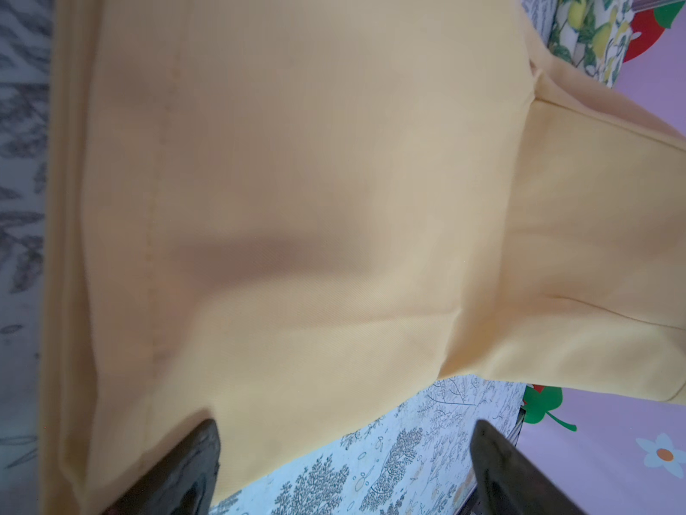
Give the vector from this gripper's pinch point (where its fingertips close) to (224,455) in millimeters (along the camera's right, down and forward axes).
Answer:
(-42, 10, 4)

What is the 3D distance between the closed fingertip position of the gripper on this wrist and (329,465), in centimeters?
8.5

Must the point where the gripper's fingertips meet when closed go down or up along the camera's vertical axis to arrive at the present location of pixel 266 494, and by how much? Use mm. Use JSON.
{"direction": "down", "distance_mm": 47}

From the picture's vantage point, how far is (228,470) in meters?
0.10

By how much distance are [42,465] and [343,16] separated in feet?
0.46

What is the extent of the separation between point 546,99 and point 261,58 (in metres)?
0.18

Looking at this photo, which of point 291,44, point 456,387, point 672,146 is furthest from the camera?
point 456,387

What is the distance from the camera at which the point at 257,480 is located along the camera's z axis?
12.2 cm

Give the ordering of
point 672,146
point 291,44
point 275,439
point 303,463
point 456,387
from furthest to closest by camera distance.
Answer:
point 456,387 > point 672,146 > point 303,463 > point 275,439 > point 291,44

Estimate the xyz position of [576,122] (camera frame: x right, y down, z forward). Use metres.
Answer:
(0.144, -0.078, 0.177)

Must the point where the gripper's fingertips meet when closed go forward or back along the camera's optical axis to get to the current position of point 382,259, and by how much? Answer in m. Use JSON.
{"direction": "forward", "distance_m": 0.030}

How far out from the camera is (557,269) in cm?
19.8

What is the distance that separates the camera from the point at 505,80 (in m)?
0.15

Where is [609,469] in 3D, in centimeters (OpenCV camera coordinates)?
(48.9, 36.3, 50.2)

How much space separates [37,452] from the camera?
0.07 meters

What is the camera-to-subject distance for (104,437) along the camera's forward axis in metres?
0.07

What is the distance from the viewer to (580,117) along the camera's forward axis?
17.5cm

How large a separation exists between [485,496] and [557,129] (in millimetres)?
196

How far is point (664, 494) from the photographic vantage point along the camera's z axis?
1.483ft

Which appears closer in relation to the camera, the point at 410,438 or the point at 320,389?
the point at 320,389

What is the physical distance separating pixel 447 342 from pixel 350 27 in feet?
0.58

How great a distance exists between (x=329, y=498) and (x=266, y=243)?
156mm

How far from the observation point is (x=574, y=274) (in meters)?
0.20

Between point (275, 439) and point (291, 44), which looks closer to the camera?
point (291, 44)

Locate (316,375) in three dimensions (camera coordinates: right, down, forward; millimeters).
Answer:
(-11, 46, 118)

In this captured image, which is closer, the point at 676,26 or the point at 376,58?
the point at 376,58

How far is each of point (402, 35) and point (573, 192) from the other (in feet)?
0.53
